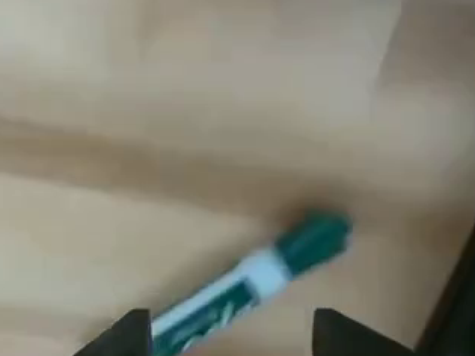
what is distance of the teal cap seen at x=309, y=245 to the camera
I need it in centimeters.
19
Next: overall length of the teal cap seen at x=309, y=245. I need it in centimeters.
3
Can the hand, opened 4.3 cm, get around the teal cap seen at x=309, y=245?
Yes.
